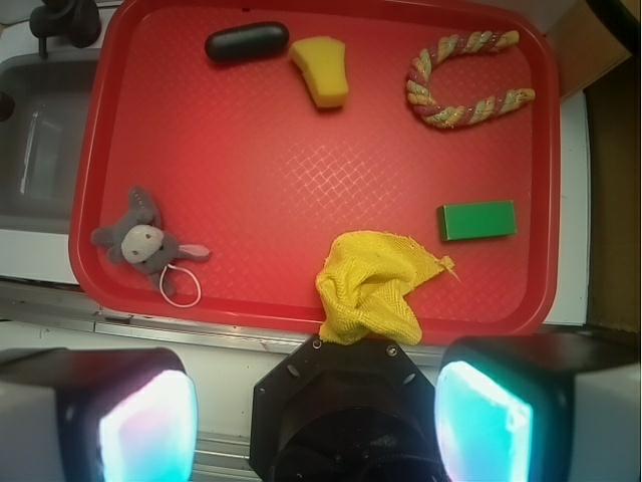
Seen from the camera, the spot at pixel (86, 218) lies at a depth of 28 centimeters.
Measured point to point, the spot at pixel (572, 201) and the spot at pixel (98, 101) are 45 centimeters apart.
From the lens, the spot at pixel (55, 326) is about 29 centimeters away.
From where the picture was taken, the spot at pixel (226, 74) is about 30 centimeters away.
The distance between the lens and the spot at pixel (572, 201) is 29 centimeters.
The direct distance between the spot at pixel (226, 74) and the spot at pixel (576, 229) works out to 36 centimeters.
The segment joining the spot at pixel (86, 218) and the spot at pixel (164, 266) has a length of 8 centimeters.
